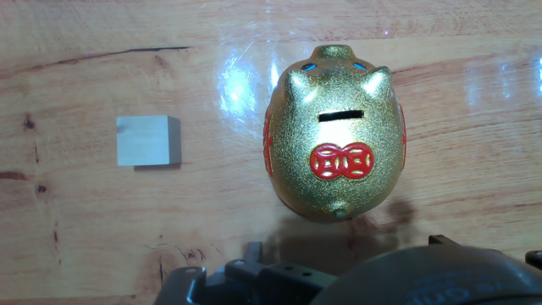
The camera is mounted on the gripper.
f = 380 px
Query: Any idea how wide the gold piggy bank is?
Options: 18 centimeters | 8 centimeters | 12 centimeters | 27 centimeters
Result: 12 centimeters
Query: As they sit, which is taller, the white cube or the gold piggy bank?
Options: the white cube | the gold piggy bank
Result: the gold piggy bank
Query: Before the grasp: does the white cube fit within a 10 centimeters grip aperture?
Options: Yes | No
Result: Yes
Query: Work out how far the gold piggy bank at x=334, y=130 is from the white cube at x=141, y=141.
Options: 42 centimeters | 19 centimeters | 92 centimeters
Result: 19 centimeters
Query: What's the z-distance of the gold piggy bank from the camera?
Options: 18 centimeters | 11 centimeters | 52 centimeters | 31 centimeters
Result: 31 centimeters
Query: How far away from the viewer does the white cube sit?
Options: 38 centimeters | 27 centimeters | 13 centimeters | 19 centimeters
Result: 38 centimeters
